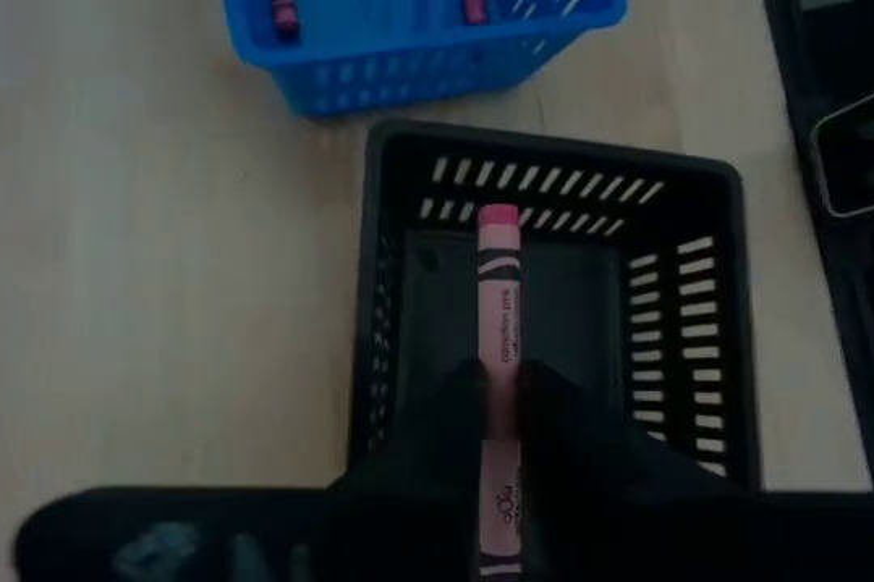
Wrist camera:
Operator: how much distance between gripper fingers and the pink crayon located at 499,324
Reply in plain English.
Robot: Distance from the claw tips to the pink crayon located at 499,324 is estimated at 0.5 inches.
